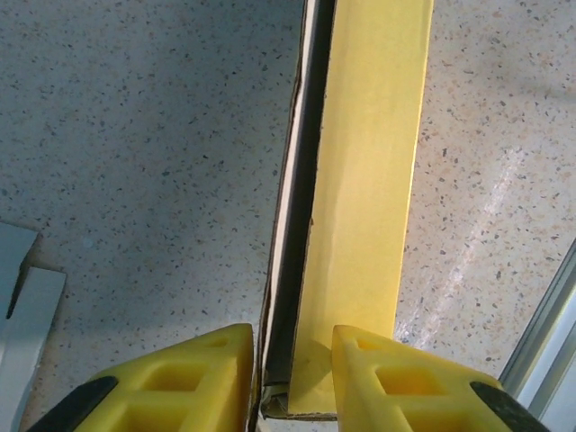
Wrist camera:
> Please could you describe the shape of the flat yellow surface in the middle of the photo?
A long, narrow rectangle
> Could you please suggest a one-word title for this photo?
Gripping
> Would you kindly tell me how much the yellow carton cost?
I'm sorry, but I can't tell the carton's price from a photo.
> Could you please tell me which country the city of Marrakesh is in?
Marrakesh is in Morocco.
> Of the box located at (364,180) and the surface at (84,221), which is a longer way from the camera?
Probably the surface at (84,221).
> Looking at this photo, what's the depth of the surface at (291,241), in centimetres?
The camera is 9.2 cm from the surface at (291,241).
